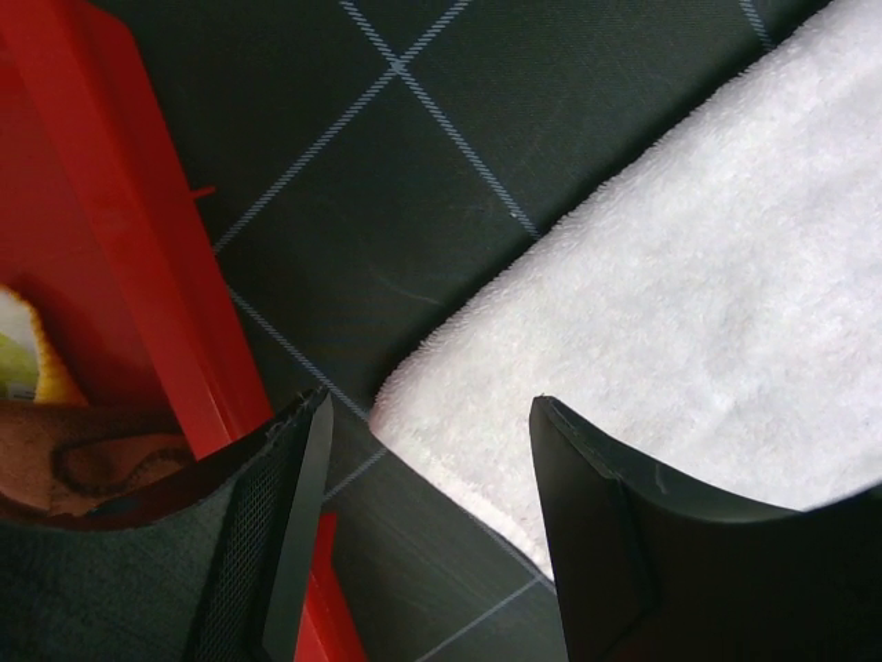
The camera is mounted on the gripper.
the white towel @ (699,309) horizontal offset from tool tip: 104 millimetres to the right
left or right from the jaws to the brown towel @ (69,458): left
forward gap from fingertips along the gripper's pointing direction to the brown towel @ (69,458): 6 millimetres
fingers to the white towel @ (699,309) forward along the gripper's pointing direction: 60 millimetres
